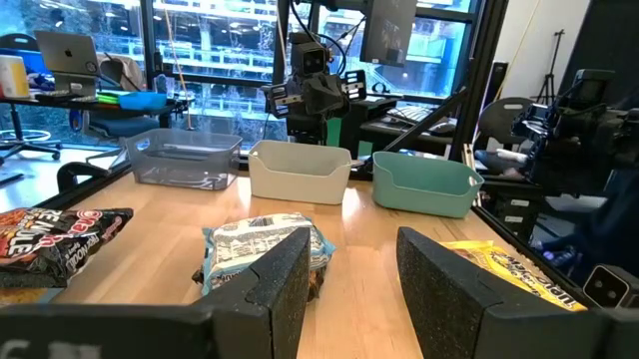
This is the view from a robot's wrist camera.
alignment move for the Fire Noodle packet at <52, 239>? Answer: 26.9 cm left / 10.0 cm down
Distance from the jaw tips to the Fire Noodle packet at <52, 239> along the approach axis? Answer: 17.1 cm
